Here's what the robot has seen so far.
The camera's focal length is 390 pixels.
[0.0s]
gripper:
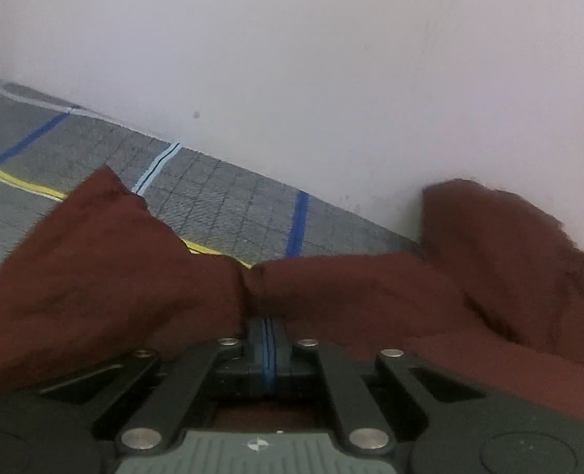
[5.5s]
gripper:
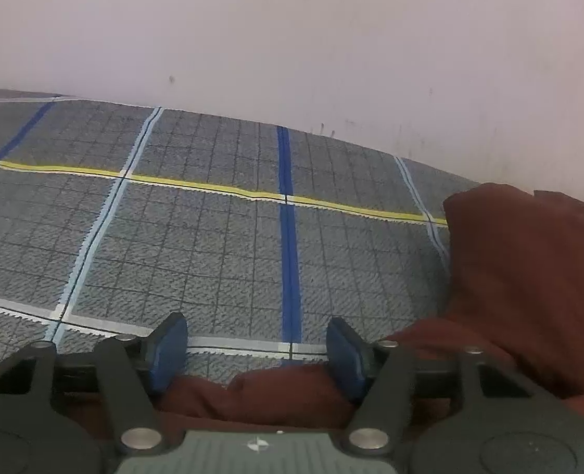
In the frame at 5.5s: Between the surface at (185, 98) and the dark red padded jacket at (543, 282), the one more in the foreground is the dark red padded jacket at (543, 282).
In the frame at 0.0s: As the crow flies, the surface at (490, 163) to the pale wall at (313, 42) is 0.17 metres.
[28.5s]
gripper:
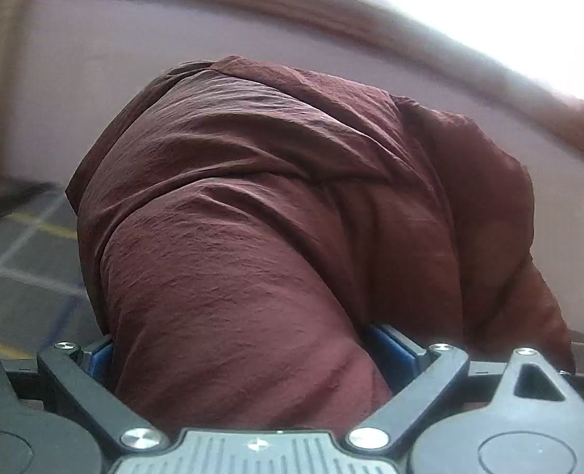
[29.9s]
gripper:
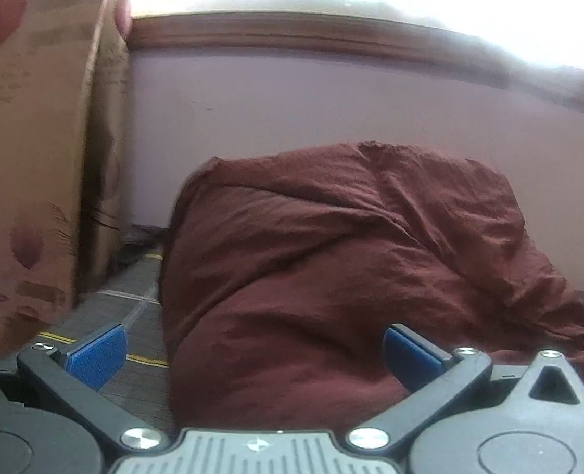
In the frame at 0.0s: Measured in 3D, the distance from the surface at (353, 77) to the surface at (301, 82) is 0.04 metres.
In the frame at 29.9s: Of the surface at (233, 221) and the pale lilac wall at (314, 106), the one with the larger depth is the pale lilac wall at (314, 106).
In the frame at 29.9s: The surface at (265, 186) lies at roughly 0.27 metres from the camera.
